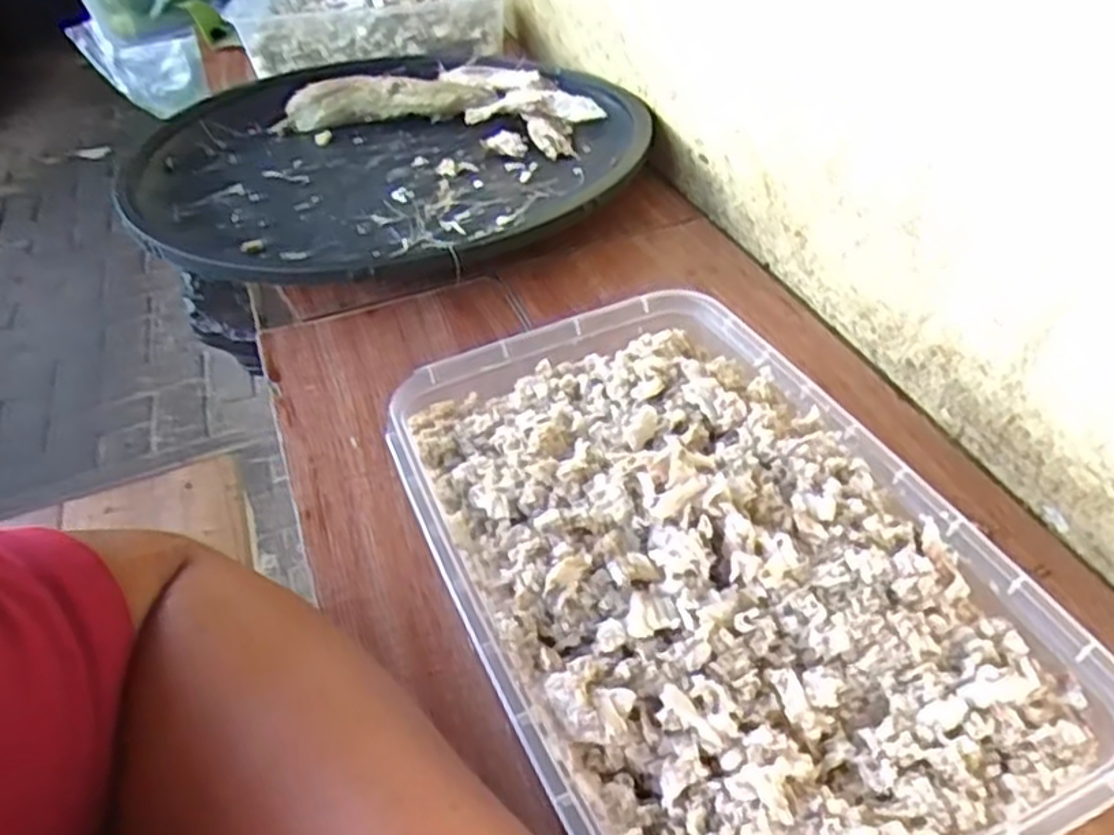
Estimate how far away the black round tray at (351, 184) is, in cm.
67.6
